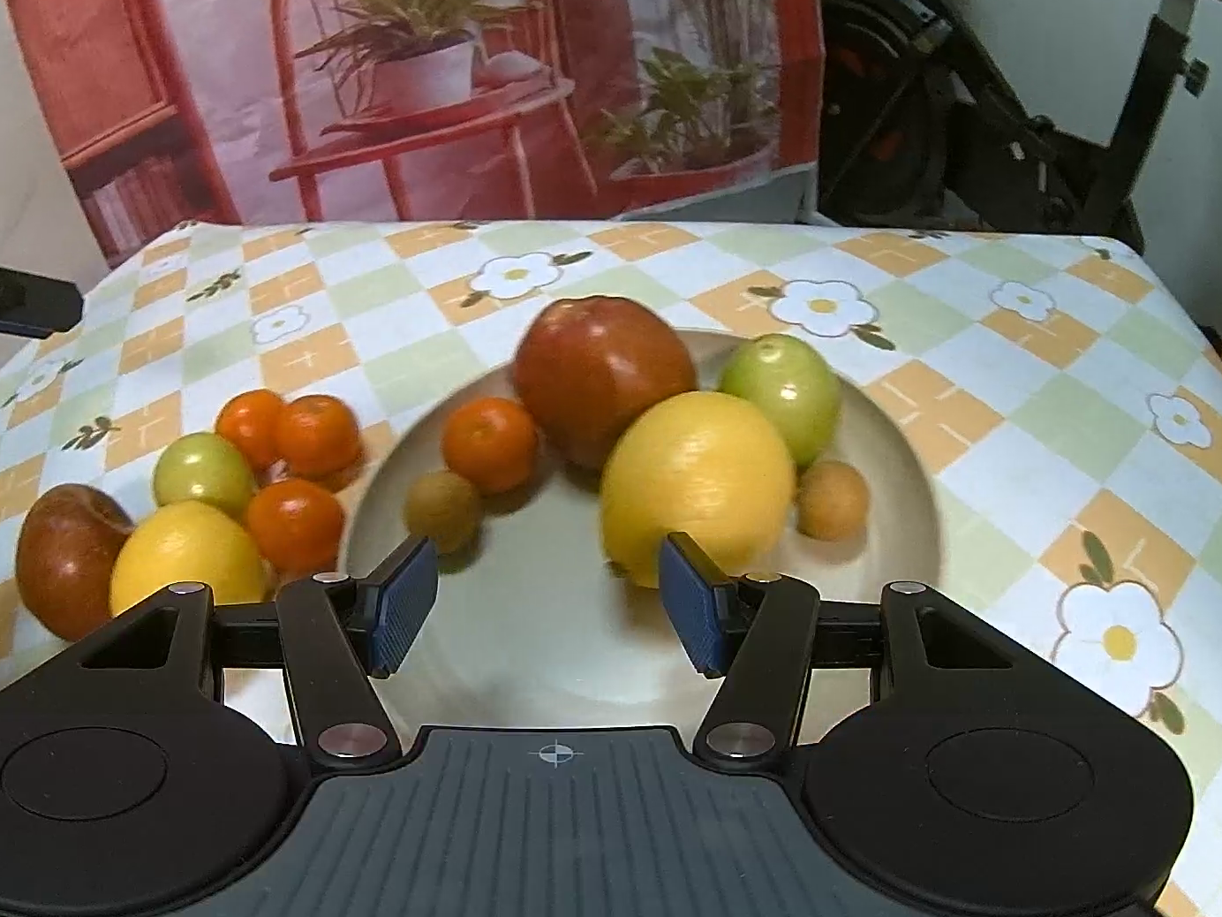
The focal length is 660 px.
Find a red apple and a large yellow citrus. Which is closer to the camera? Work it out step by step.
Red apple: pixel (601, 367), depth ≈ 22.2 cm
Large yellow citrus: pixel (698, 482), depth ≈ 17.5 cm
Depths: 17.5 < 22.2
Closer to the camera: large yellow citrus
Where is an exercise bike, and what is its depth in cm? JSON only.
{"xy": [953, 41], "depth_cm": 85.0}
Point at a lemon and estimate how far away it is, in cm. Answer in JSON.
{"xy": [186, 562], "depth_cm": 19.0}
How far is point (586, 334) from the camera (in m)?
0.227
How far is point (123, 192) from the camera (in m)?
0.737
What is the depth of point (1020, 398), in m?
0.241
